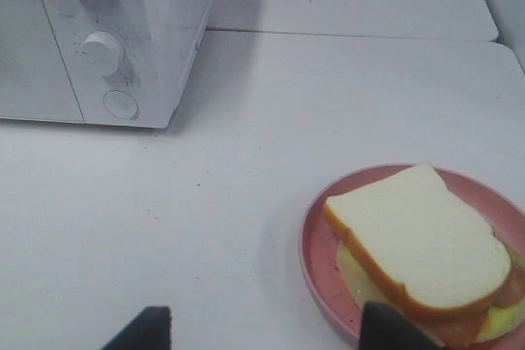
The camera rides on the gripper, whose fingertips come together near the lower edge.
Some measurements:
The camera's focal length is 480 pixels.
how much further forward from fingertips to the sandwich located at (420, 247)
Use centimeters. 22.8 cm
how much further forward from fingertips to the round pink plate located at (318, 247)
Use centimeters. 27.9 cm
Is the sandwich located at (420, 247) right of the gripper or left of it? right
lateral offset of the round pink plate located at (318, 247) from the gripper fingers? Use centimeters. right 5.3 cm
